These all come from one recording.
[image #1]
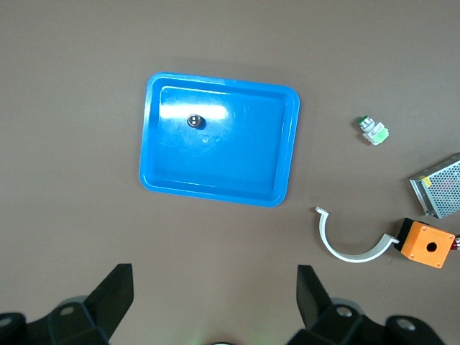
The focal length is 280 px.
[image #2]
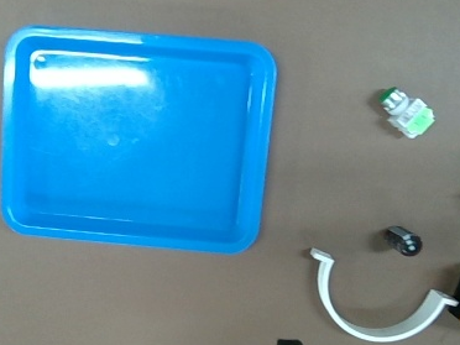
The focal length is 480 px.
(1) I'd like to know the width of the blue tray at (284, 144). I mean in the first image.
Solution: about 13.1 inches
